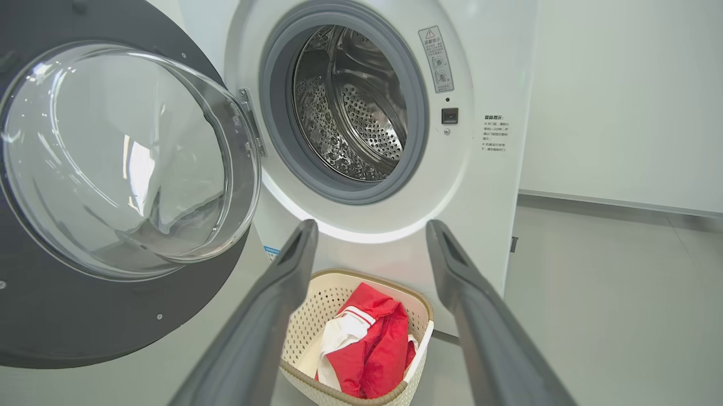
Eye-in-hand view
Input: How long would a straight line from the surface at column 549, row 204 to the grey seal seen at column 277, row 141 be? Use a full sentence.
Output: The surface at column 549, row 204 and the grey seal seen at column 277, row 141 sit about 107.4 centimetres from each other.
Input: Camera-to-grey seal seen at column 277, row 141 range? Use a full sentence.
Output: The camera is separated from the grey seal seen at column 277, row 141 by 53.2 centimetres.
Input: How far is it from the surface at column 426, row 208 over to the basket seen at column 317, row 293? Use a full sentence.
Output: As the crow flies, the surface at column 426, row 208 to the basket seen at column 317, row 293 is 32.7 centimetres.
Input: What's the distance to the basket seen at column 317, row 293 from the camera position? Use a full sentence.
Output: The distance between the lens and the basket seen at column 317, row 293 is 64.6 centimetres.
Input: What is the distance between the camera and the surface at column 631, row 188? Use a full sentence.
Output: In this image, the depth of the surface at column 631, row 188 is roughly 84.6 centimetres.
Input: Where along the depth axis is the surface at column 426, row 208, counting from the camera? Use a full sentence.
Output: The surface at column 426, row 208 is at a depth of 48.9 centimetres.
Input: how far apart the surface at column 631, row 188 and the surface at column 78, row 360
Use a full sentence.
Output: A straight line from the surface at column 631, row 188 to the surface at column 78, row 360 would be 130.7 centimetres long.
